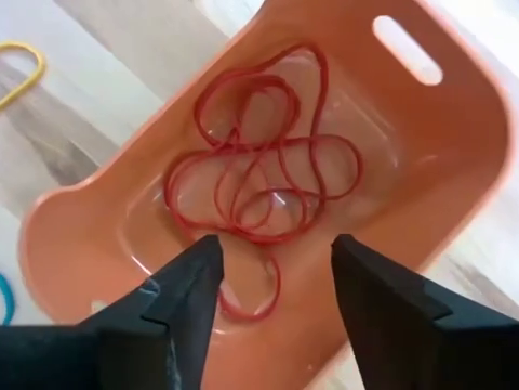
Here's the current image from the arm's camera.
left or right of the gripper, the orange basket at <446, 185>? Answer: right
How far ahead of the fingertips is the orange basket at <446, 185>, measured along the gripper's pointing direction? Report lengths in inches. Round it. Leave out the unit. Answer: 1
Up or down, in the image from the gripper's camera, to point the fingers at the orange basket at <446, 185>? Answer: up
